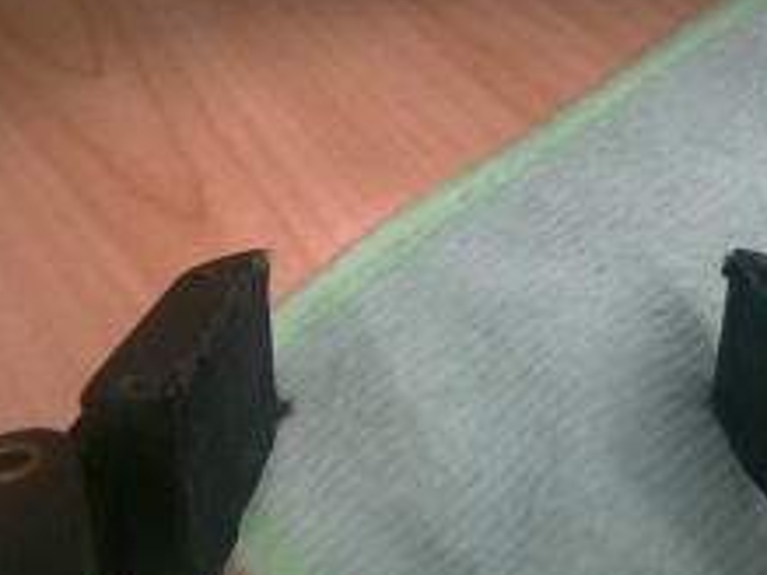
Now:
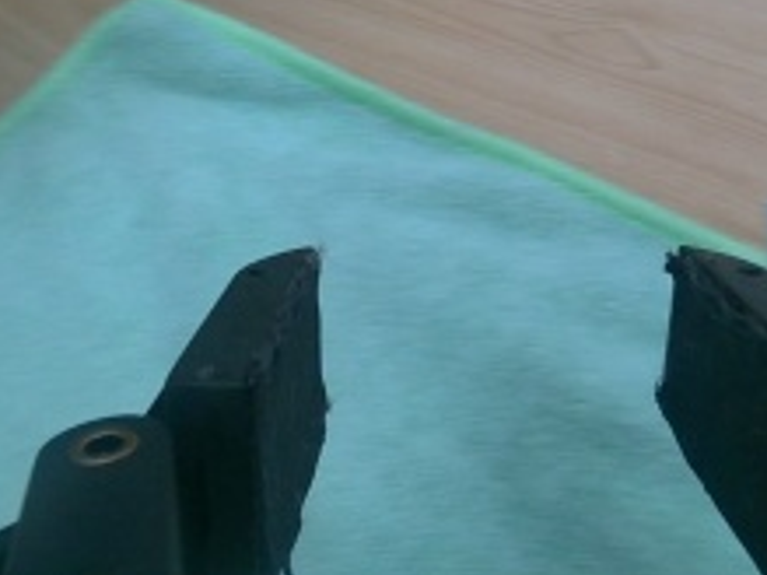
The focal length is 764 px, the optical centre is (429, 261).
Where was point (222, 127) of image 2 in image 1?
out of view
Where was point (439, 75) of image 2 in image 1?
out of view
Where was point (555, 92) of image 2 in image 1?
out of view
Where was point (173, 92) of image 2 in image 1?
out of view
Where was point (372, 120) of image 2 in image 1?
out of view
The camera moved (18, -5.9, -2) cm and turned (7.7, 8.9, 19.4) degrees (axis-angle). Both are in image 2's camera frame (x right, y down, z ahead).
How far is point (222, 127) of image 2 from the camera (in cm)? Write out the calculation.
Same point in image 1: out of view, so can't triangulate
Depth: about 21.1 cm
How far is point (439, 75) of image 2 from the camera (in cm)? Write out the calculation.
Same point in image 1: out of view, so can't triangulate
Depth: about 21.8 cm
